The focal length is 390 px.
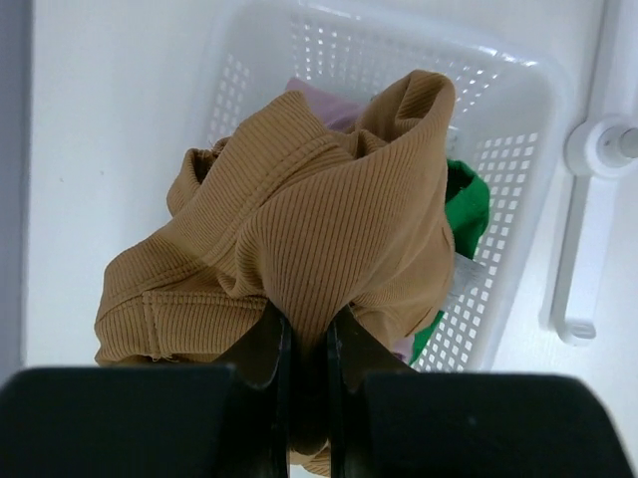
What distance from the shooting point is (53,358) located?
0.421m

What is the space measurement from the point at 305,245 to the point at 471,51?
9.73 inches

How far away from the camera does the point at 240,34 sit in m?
0.285

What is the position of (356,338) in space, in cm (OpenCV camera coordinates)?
(0.9, 2.3, 9.2)

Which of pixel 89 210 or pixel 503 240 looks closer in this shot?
pixel 503 240

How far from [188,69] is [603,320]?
1.599ft

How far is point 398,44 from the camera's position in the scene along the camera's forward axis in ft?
0.938

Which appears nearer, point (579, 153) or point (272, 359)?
point (272, 359)

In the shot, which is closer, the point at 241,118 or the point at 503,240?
the point at 503,240

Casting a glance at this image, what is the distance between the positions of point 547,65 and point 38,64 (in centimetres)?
46.5

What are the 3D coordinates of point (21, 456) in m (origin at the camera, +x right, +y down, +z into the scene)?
(-0.023, 0.017, 0.030)

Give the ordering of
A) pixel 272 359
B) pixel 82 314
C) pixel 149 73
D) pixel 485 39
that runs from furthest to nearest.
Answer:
pixel 82 314
pixel 149 73
pixel 485 39
pixel 272 359

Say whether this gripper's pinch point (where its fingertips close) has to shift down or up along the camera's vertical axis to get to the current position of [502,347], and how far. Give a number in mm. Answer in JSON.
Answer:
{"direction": "down", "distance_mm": 88}

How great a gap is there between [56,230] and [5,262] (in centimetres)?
7.7

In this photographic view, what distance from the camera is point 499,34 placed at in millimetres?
367

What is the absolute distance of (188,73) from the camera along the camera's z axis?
383 millimetres

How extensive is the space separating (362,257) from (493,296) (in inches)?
8.86

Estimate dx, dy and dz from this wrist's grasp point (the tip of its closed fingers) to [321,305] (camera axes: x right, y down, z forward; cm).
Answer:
(0.2, -0.3, -5.0)

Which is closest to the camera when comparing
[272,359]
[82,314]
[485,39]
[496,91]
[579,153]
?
[272,359]

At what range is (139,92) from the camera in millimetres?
387

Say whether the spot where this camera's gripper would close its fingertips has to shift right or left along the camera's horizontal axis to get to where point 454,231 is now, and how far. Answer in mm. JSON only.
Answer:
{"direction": "right", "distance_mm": 110}

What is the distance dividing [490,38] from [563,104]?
0.070m

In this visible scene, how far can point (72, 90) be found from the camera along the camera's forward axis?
0.390 m

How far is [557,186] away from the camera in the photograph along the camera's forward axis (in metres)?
0.379

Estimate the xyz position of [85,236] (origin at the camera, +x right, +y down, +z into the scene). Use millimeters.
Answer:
(-247, -6, 405)

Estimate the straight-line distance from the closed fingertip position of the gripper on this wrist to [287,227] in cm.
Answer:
5.4

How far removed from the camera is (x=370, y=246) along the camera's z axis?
10.7cm
